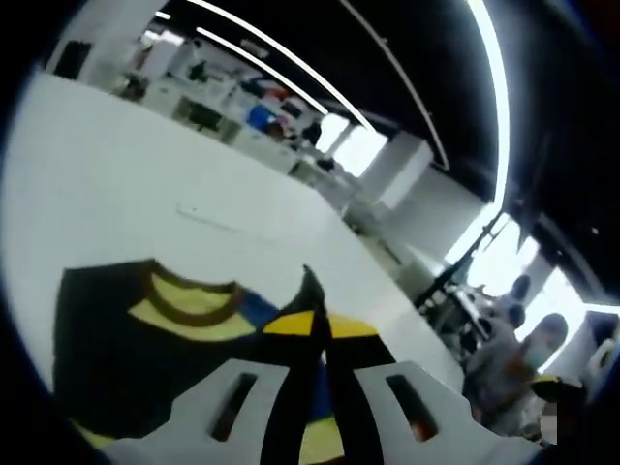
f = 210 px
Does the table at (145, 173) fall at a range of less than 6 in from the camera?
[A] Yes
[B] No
[B] No
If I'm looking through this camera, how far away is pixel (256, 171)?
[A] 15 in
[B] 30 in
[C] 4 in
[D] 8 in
[B] 30 in
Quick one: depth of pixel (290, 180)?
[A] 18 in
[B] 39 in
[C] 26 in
[B] 39 in
